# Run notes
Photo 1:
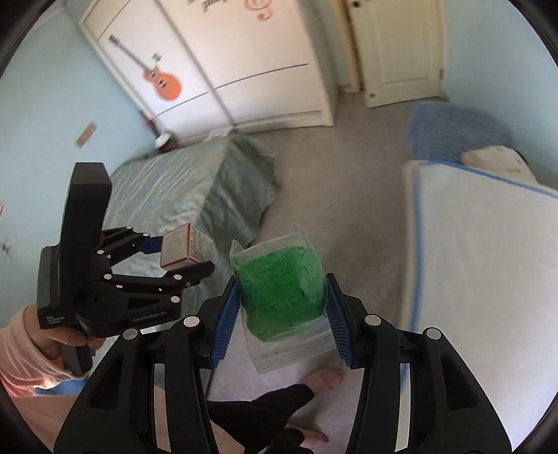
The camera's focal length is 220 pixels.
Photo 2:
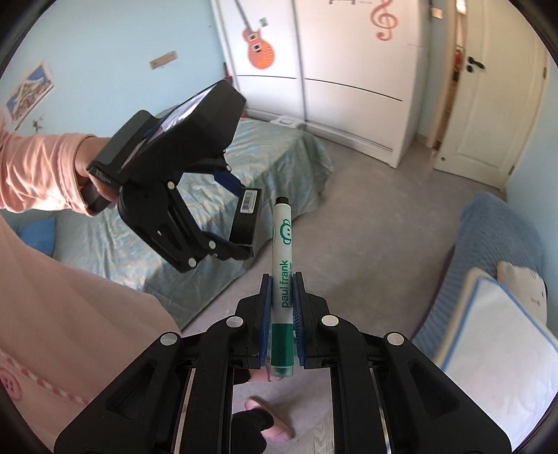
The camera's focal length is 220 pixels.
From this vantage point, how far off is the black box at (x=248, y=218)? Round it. ~0.21 m
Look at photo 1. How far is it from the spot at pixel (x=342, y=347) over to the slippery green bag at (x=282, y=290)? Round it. ~0.04 m
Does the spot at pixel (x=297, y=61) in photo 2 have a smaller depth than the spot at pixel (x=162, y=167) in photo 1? no
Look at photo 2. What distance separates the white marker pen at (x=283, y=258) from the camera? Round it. ~0.12 m
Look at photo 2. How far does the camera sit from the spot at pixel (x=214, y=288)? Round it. ~0.87 m
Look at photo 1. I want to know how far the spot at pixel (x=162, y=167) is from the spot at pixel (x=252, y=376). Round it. ~1.13 m
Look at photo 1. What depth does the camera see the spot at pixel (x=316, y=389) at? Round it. ~0.65 m
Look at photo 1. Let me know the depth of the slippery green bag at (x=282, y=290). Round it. ~0.10 m
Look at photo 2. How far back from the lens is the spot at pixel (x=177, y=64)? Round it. ~1.25 m
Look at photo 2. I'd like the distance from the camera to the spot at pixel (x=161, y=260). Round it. ~0.61 m
